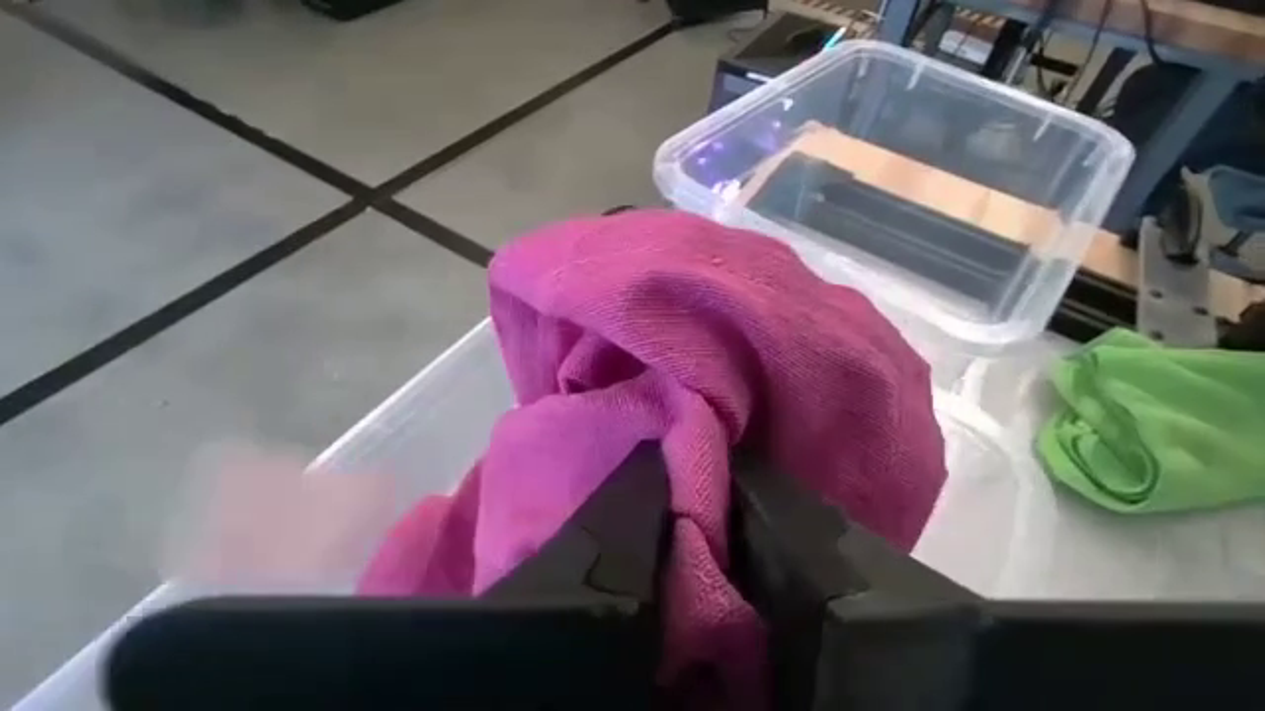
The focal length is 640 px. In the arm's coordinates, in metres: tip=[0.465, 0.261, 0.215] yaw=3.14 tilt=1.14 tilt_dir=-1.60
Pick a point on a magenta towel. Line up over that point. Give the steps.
Magenta towel: at (682, 342)
Where the gripper would land: (696, 473)
Gap right in the image ≈ -0.005 m
Gap up in the image ≈ 0.005 m
Image right, in the arm's axes = (cos(yaw), sin(yaw)) = (cos(3.14), sin(3.14)) = (-1.000, 0.002)
Image up, in the arm's axes = (-sin(yaw), cos(yaw)) = (-0.002, -1.000)
Move = gap right × image right + gap up × image up = -0.005 × (-1.000, 0.002) + 0.005 × (-0.002, -1.000) = (0.005, -0.005) m
Target = tip + move = (0.465, 0.261) + (0.005, -0.005) = (0.470, 0.256) m
Distance to move = √(0.005² + (-0.005)²) = 0.007 m
Already lined up (within 0.02 m)? 0.007 < 0.02, so yes
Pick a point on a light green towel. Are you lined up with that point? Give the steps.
Light green towel: at (1153, 441)
Where the gripper would land: (696, 473)
Gap right in the image ≈ 0.302 m
Gap up in the image ≈ 0.164 m
Image right, in the arm's axes = (cos(yaw), sin(yaw)) = (cos(3.14), sin(3.14)) = (-1.000, 0.002)
Image up, in the arm's axes = (-sin(yaw), cos(yaw)) = (-0.002, -1.000)
Move = gap right × image right + gap up × image up = 0.302 × (-1.000, 0.002) + 0.164 × (-0.002, -1.000) = (-0.302, -0.163) m
Target = tip + move = (0.465, 0.261) + (-0.302, -0.163) = (0.163, 0.098) m
Distance to move = √((-0.302)² + (-0.163)²) = 0.343 m
Lined up (within 0.02 m)? 0.343 ≥ 0.02, so no
